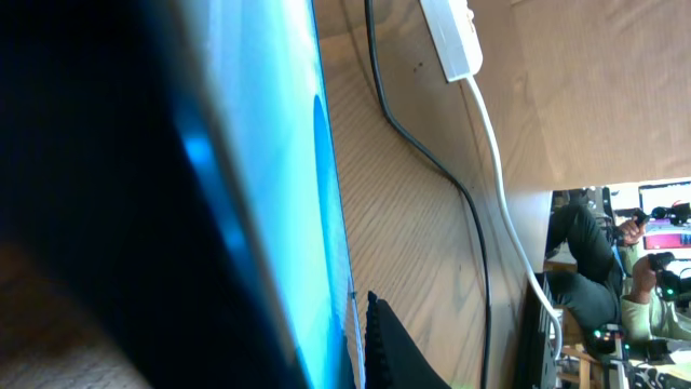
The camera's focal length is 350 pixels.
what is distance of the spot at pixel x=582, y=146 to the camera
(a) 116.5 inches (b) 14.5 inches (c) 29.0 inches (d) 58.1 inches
(c) 29.0 inches
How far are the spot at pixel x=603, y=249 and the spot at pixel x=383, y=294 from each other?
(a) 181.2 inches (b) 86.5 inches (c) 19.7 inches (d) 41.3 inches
(b) 86.5 inches
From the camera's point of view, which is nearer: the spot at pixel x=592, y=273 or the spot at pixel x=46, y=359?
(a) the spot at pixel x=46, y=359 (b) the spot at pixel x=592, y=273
(a) the spot at pixel x=46, y=359
